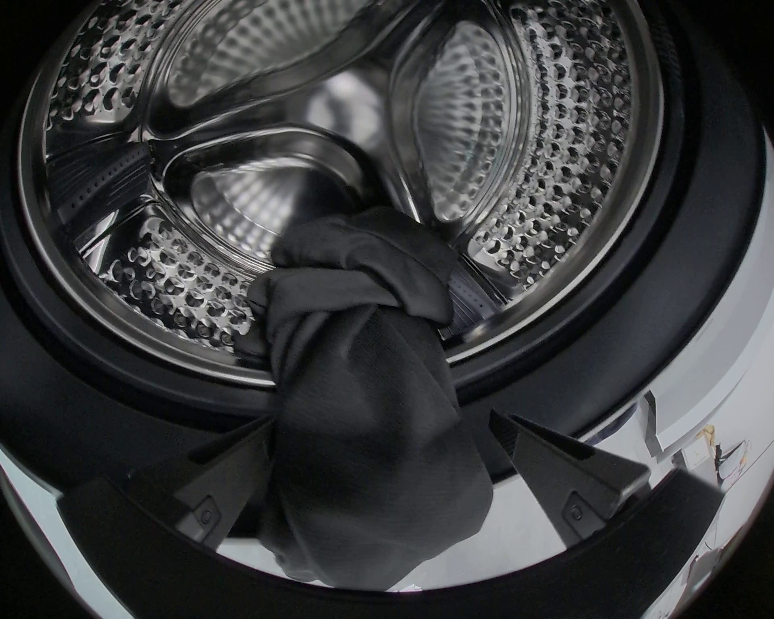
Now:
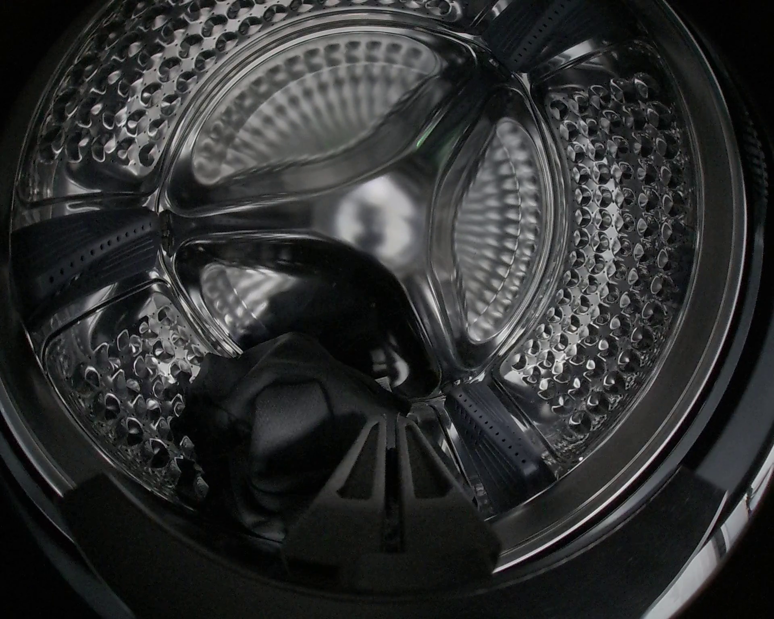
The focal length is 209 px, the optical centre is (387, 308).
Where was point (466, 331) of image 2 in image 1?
[433, 209]
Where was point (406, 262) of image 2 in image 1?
[374, 146]
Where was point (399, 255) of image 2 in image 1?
[368, 141]
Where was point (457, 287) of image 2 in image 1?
[420, 166]
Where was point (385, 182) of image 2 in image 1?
[348, 78]
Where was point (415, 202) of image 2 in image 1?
[377, 93]
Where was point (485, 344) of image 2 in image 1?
[454, 223]
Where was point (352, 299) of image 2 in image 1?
[328, 184]
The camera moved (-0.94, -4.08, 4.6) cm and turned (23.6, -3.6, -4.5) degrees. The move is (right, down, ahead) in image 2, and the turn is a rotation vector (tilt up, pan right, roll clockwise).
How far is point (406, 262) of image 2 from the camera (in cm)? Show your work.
Same point in image 1: (374, 146)
Lens distortion: too large to triangulate
Estimated depth ≈ 19.4 cm
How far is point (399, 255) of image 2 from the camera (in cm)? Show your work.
Same point in image 1: (368, 141)
Lens distortion: too large to triangulate
Estimated depth ≈ 19.1 cm
